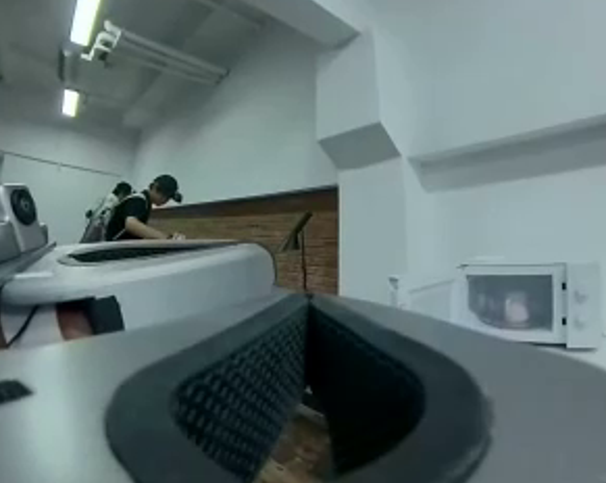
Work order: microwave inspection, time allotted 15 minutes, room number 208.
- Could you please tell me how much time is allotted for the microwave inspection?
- 15 minutes.
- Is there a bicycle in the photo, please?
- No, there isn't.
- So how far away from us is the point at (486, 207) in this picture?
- 4.1 ft.
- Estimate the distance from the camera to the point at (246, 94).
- 8.6 ft.
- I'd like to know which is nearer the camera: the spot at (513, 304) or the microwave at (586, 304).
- The microwave.
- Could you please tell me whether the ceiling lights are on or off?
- The ceiling lights are on.
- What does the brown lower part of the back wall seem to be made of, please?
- Brick.
